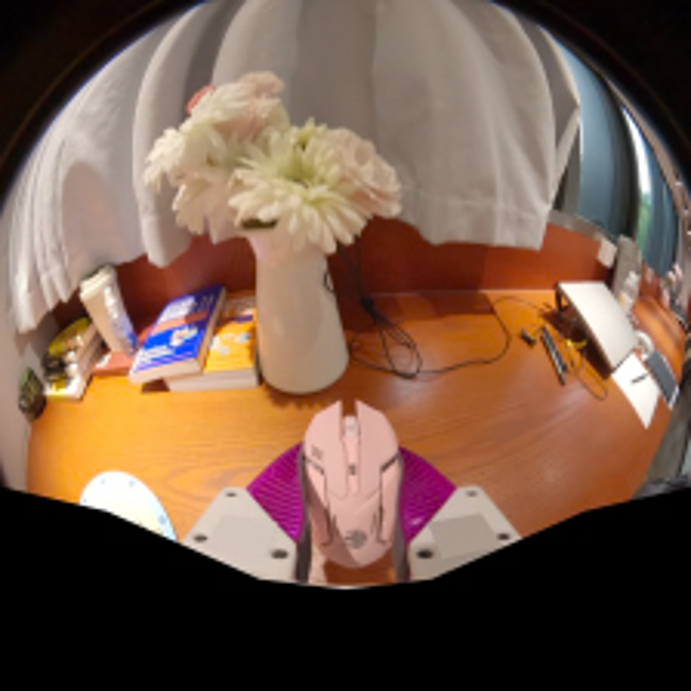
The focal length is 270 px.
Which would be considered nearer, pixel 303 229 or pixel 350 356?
pixel 303 229

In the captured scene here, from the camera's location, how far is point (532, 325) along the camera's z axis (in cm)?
47.9

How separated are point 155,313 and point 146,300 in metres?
0.036

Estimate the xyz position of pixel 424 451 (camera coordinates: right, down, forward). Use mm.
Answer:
(90, 124, 287)

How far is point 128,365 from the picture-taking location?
0.359 meters

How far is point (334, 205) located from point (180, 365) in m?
0.293

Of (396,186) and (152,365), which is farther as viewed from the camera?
(152,365)

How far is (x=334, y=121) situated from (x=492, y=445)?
52.3cm

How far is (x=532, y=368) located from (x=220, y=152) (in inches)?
20.11

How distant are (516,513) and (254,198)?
386 mm

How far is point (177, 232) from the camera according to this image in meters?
0.286

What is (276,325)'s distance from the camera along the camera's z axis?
30.7 centimetres

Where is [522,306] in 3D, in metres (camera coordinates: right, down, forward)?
(0.418, -0.090, 0.535)

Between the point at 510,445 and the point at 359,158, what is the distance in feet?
1.172

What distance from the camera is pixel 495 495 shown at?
0.233 meters

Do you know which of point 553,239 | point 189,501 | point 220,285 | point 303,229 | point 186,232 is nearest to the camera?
point 303,229

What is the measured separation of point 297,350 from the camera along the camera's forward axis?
321 mm

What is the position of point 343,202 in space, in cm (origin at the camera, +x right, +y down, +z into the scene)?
(-0.2, -10.2, 17.5)

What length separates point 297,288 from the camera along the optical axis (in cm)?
28.4

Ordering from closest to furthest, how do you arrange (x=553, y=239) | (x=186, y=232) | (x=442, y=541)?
(x=442, y=541)
(x=186, y=232)
(x=553, y=239)

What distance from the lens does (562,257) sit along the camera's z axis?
0.554 m

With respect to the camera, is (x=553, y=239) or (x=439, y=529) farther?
(x=553, y=239)

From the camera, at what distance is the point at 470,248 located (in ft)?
1.684
